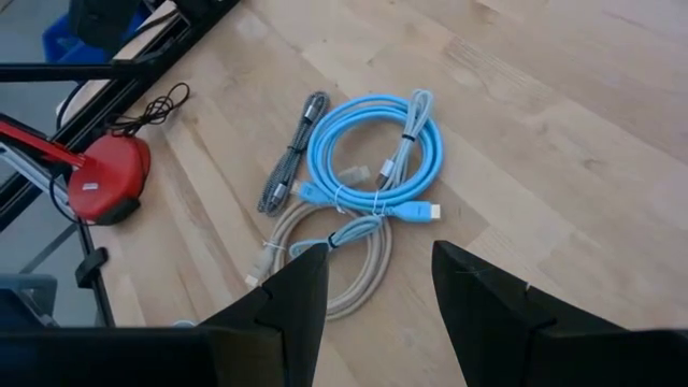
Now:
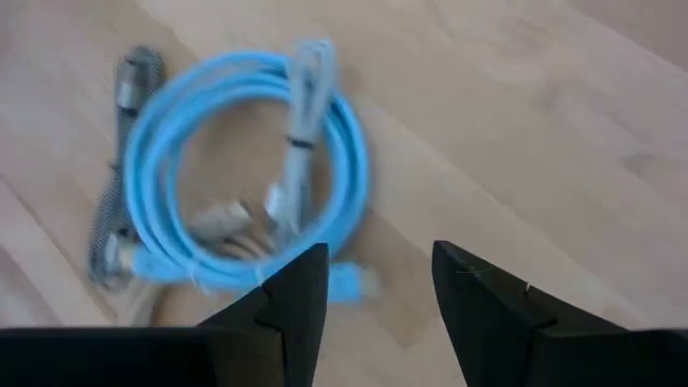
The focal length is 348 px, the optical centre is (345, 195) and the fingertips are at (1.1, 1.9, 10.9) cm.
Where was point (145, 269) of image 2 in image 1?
[306, 194]
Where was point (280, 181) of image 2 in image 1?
[392, 157]
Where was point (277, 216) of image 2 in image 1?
[388, 174]
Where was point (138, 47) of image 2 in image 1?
[317, 92]
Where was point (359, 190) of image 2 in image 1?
[437, 164]
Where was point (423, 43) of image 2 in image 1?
[478, 101]
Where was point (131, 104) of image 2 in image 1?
[310, 117]
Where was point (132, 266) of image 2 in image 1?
[299, 192]
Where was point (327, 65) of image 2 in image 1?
[429, 102]
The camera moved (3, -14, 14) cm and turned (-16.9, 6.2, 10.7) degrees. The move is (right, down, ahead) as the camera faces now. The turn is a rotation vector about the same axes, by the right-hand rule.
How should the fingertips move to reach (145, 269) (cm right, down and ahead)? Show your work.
Same point in image 1: (306, 194)
Lens distortion: small
Without the rotation = (306, 194) rotated by (16.9, -6.2, -10.7) degrees = (255, 99)
Shift in y = 99 - 269 = -170 px
Pixels from centre = 99 - 195 = -96 px
Depth = (focal length * move down - pixels from centre * move ahead) / shift = (348 * (-14) - (-96) * 14) / (-170) = (-4872 - (-1344)) / (-170) = -3528 / (-170) = 20.8 cm
Right of the camera = (x - centre x) * depth / focal length = (145 - 345) * 20.8 / 348 = -12.0 cm
Down from the camera = (y - centre y) * depth / focal length = (269 - 195) * 20.8 / 348 = 4.4 cm
Offset = (right, down, depth) - fingertips = (-12.0, 4.4, 20.8) - (1.1, 1.9, 10.9) = (-13.1, 2.5, 9.9) cm
Between the fingers? no
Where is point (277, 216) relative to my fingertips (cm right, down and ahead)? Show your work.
Same point in image 1: (388, 174)
Lens distortion: small
Without the rotation = (388, 174) rotated by (16.9, -6.2, -10.7) degrees = (337, 62)
Shift in y = 62 - 216 = -154 px
Pixels from centre = 62 - 195 = -133 px
Depth = (focal length * move down - pixels from centre * move ahead) / shift = (348 * (-14) - (-133) * 14) / (-154) = (-4872 - (-1862)) / (-154) = -3010 / (-154) = 19.5 cm
Right of the camera = (x - centre x) * depth / focal length = (277 - 345) * 19.5 / 348 = -3.8 cm
Down from the camera = (y - centre y) * depth / focal length = (216 - 195) * 19.5 / 348 = 1.2 cm
Offset = (right, down, depth) - fingertips = (-3.8, 1.2, 19.5) - (1.1, 1.9, 10.9) = (-4.9, -0.7, 8.6) cm
Between the fingers? no
